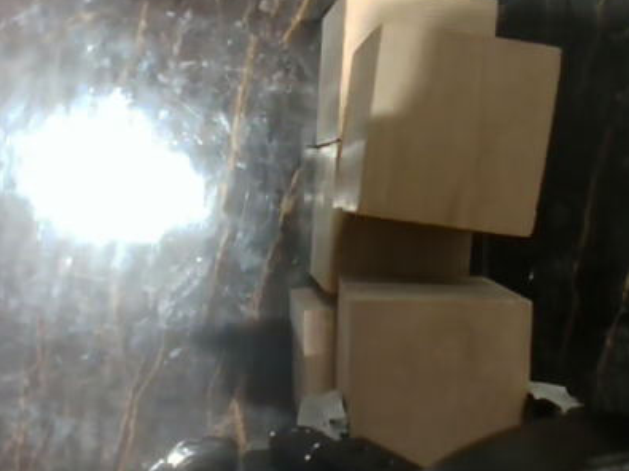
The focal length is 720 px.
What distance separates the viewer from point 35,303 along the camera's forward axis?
0.886 feet

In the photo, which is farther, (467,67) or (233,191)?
(233,191)

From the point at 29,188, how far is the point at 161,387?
90mm

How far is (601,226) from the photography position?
301 mm

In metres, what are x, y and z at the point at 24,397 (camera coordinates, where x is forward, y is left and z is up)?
(0.272, 0.110, -0.061)

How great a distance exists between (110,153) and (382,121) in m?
0.12

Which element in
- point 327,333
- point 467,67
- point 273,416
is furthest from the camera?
point 273,416

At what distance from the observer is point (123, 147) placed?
27.0 cm

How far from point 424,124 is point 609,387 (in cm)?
17.9

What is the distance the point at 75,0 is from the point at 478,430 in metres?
0.20

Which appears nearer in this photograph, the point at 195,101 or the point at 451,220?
the point at 451,220

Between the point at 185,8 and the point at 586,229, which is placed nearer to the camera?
the point at 185,8

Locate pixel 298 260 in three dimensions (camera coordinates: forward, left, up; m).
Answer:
(0.283, 0.006, -0.010)

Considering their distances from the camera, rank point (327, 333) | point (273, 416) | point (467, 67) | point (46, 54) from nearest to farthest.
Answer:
point (467, 67)
point (327, 333)
point (46, 54)
point (273, 416)

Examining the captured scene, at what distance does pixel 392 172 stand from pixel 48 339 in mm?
158

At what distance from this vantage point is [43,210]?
26.8cm

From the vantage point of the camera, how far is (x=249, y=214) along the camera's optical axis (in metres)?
0.28

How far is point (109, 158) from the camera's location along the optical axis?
0.886 feet

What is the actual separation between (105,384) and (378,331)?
13.7 cm

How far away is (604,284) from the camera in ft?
0.99

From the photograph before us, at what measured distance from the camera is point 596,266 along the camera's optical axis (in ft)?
0.99

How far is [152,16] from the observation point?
0.27m

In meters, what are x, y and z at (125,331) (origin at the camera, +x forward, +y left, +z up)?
(0.276, 0.073, -0.037)
